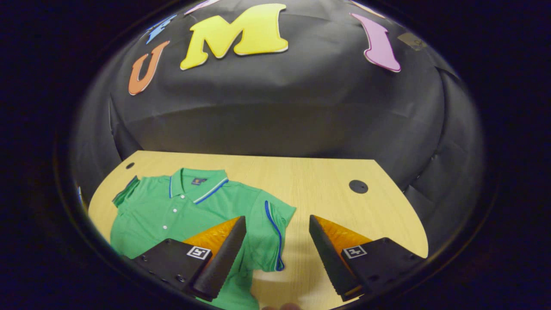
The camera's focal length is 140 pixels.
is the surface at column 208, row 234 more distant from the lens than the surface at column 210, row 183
No.
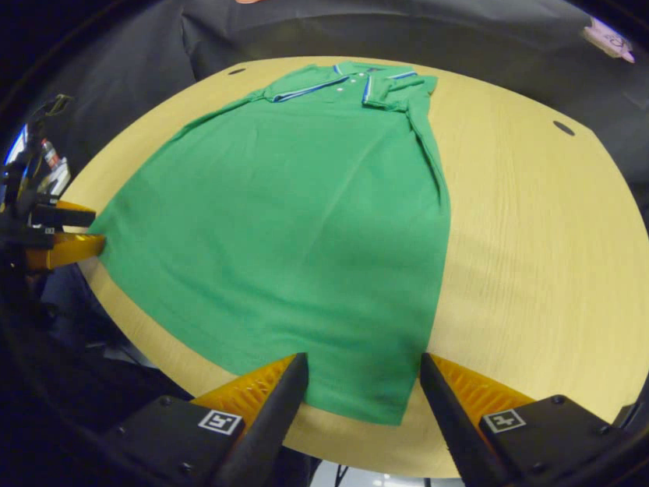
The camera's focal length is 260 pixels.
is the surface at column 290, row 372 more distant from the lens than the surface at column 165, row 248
No.
